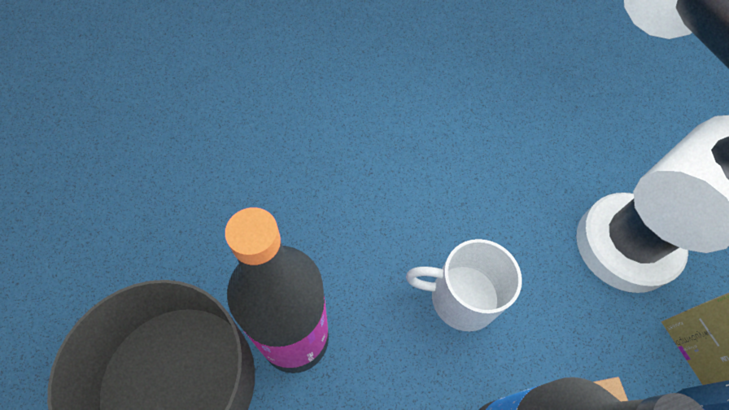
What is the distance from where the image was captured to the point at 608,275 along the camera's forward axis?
578 millimetres

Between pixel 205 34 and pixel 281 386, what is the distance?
0.542m

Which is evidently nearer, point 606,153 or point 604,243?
point 604,243

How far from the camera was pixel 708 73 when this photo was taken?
0.764 m

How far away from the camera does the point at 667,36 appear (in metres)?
0.520

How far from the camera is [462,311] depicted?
1.660ft

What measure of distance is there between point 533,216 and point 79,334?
53.4 centimetres

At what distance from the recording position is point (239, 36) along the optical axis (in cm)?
75.8

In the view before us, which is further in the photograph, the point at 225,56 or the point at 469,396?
the point at 225,56

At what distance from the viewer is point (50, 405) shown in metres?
0.423

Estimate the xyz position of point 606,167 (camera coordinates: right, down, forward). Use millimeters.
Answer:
(338, -52, 674)

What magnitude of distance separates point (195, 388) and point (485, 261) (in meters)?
0.350

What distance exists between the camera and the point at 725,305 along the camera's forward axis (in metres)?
0.484

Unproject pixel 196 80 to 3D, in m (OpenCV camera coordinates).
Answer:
(-0.248, -0.185, 0.715)

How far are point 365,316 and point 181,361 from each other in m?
0.210

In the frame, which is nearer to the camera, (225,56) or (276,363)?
(276,363)

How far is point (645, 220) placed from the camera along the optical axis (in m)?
0.498

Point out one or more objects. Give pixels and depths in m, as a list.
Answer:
- bottle [276, 294]: 0.338 m
- mug [473, 282]: 0.586 m
